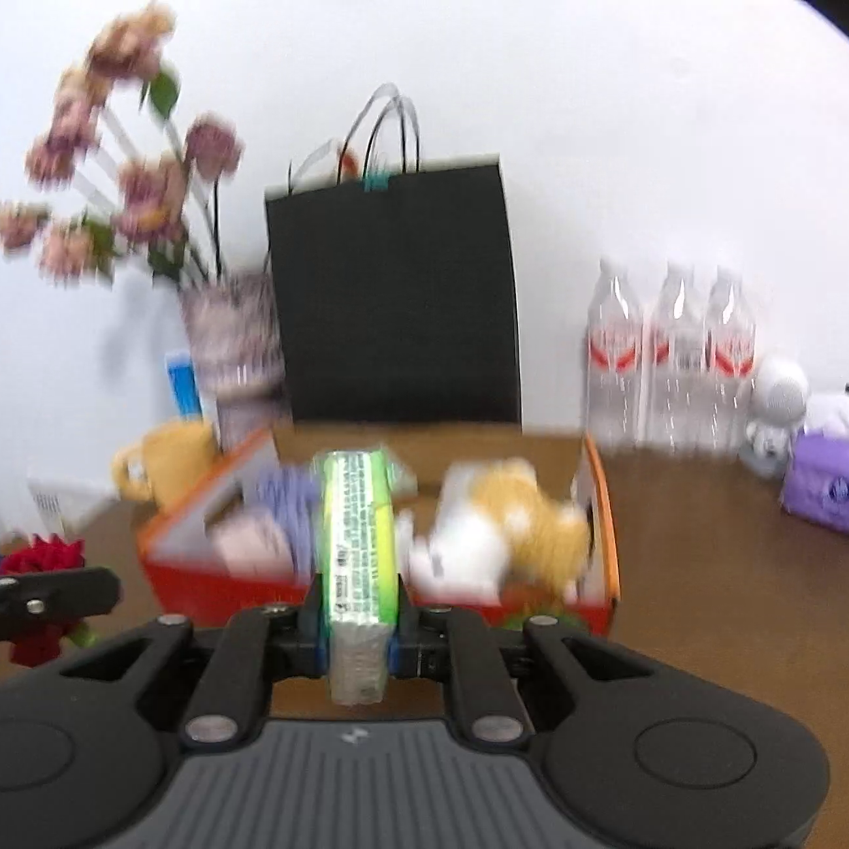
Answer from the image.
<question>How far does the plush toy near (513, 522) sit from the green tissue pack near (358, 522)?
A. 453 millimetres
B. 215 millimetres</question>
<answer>B</answer>
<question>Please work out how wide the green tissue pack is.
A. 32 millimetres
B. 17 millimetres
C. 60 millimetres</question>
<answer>B</answer>
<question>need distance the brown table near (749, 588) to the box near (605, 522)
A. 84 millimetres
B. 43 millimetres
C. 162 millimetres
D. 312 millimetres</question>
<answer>C</answer>
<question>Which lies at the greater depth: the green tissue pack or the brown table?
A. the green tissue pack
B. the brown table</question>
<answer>B</answer>
